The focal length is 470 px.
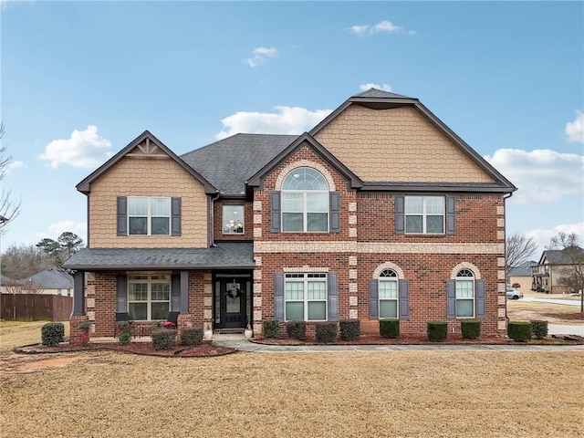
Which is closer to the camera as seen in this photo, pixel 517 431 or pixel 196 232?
pixel 517 431

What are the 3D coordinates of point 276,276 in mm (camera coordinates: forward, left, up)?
(17438, 597, -2165)

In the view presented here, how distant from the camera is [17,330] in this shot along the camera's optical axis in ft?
75.2

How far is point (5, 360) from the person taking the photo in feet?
45.0

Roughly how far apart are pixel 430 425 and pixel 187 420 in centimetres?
419

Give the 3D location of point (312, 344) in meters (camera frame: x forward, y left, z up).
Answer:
(16.14, -0.71, -4.34)

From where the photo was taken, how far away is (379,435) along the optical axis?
7508 mm

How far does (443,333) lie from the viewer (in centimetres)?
1689

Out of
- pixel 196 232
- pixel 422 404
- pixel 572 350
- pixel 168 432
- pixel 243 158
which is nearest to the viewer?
pixel 168 432

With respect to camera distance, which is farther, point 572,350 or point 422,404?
point 572,350

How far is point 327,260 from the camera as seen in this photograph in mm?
17625

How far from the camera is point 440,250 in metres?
18.6

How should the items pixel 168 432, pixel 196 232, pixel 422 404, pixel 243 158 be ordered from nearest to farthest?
pixel 168 432, pixel 422 404, pixel 196 232, pixel 243 158

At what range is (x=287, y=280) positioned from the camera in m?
17.6

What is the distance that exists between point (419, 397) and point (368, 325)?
8.44 m

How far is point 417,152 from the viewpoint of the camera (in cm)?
1906

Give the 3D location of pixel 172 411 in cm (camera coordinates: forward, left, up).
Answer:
(859, 221, -355)

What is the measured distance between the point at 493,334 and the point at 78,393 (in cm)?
1519

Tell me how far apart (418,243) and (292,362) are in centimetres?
808

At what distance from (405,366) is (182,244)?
965 centimetres

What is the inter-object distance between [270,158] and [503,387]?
46.9 feet

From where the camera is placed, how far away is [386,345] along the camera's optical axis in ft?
52.7

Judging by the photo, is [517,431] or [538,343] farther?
[538,343]
